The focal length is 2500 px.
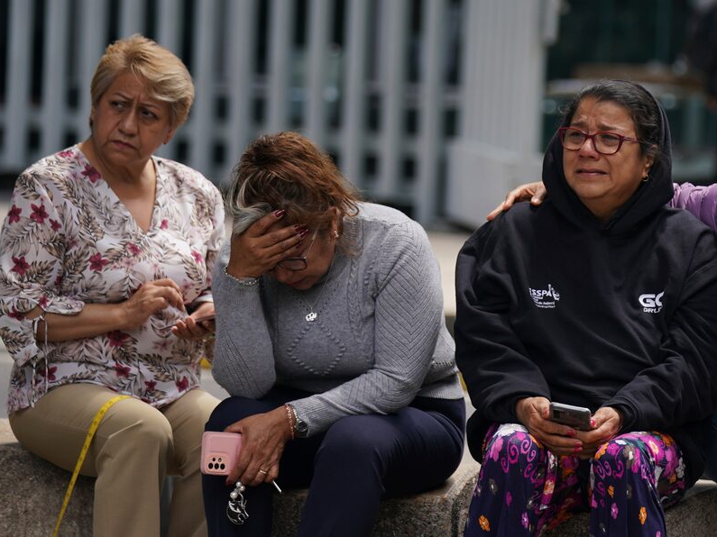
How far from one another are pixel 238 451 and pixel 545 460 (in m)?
0.73

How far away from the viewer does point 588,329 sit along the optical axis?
5.87 meters

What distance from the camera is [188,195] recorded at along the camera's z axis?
700 cm

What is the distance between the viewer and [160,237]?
6696 millimetres

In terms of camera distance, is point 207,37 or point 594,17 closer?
point 207,37

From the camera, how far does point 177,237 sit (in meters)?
6.79

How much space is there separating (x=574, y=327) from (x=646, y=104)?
561mm

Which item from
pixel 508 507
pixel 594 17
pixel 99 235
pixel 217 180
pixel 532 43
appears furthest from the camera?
pixel 594 17

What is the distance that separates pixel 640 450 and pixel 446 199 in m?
9.34

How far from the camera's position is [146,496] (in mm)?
6114

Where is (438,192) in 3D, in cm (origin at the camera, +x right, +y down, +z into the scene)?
(47, -45, 1478)

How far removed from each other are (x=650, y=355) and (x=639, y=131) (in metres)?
0.54

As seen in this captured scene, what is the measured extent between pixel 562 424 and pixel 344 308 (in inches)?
31.4

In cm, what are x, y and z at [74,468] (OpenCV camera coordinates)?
(-73, 51, 642)

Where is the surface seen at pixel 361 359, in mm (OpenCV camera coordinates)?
(7, 220, 6074)

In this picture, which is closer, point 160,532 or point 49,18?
point 160,532

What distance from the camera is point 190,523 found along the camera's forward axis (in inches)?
256

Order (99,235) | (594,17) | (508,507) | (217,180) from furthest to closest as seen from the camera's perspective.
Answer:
(594,17)
(217,180)
(99,235)
(508,507)

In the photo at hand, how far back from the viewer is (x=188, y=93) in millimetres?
6821

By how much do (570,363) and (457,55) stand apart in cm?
870

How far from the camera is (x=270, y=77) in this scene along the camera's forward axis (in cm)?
1486

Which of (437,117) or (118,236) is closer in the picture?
(118,236)

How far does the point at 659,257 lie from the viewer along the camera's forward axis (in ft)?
19.4
